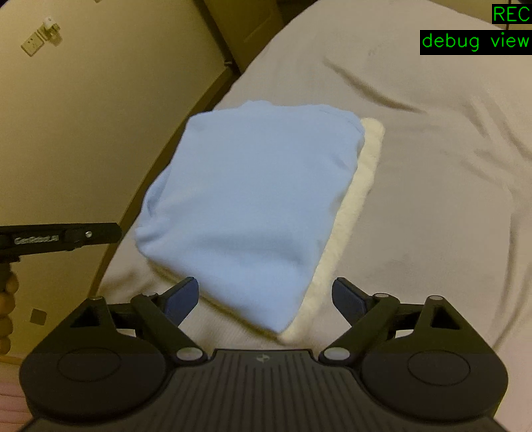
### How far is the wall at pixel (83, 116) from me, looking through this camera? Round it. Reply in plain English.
Its depth is about 29 inches.

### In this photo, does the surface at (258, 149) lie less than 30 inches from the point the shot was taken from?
Yes

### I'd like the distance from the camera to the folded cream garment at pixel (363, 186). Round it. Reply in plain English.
It's roughly 12 inches from the lens.

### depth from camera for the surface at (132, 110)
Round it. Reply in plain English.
The depth is 37 inches.

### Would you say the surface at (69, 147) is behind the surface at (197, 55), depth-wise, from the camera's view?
No

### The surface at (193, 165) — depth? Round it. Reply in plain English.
About 12 inches from the camera.

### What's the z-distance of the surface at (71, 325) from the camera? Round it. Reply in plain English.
Roughly 2 inches from the viewpoint.

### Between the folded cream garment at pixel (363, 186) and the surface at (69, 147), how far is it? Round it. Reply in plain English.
roughly 43 inches

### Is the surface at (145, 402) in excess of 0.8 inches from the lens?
Yes

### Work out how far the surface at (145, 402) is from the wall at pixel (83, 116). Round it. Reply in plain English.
Looks like 45 inches.

